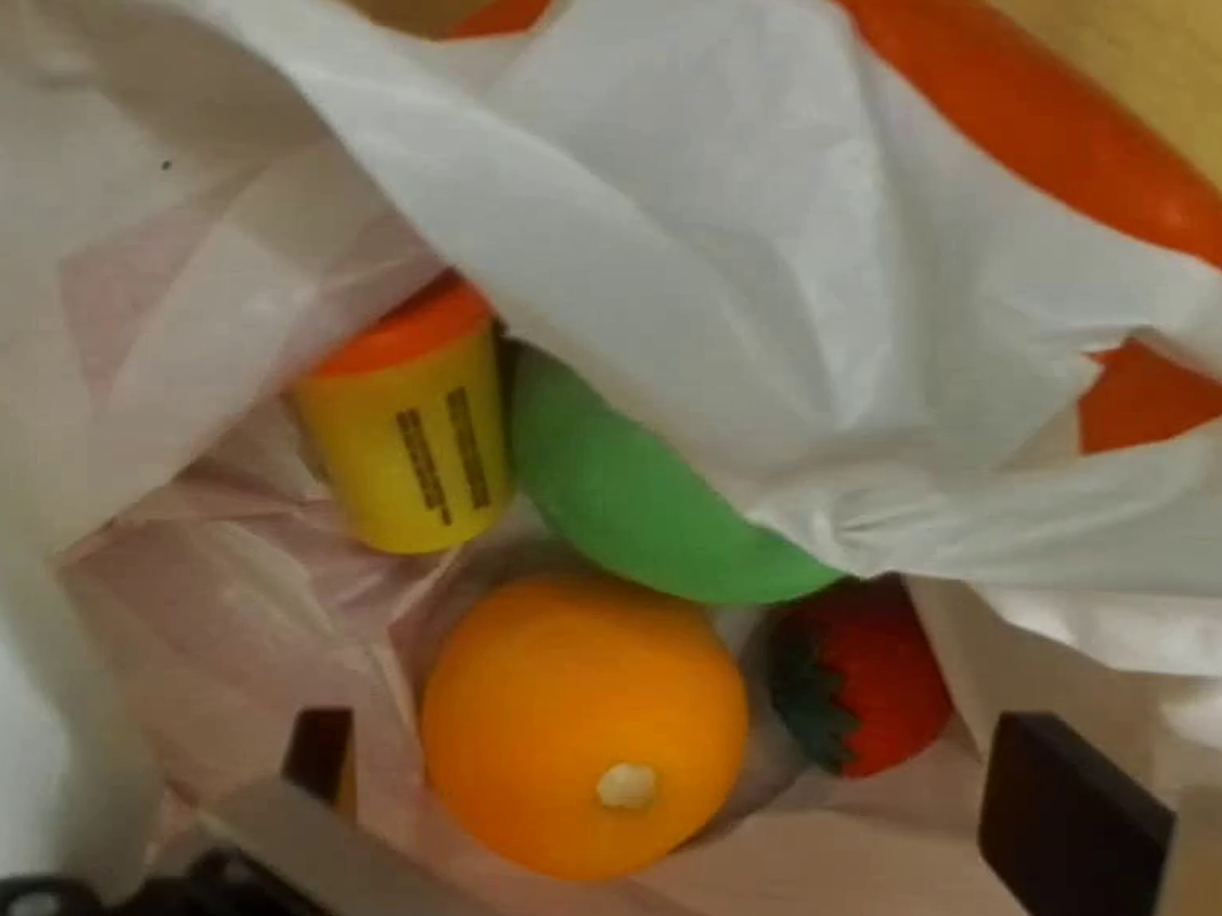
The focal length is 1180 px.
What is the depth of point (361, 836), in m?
0.11
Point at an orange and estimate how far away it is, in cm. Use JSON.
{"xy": [583, 725], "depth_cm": 24.9}
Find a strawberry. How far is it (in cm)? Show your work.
Pixel: (875, 686)
Edge pixels: (776, 713), (930, 648)
Apparent size = √((930 - 776)² + (713 - 648)²) = 167 px
Actual size ≈ 4.1 cm
Depth = focal length × actual size / apparent size = 1180 × 4.1 / 167 = 29.0 cm
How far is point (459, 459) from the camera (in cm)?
22.7
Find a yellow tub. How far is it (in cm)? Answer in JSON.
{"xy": [412, 433], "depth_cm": 21.9}
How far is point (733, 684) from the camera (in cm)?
26.4
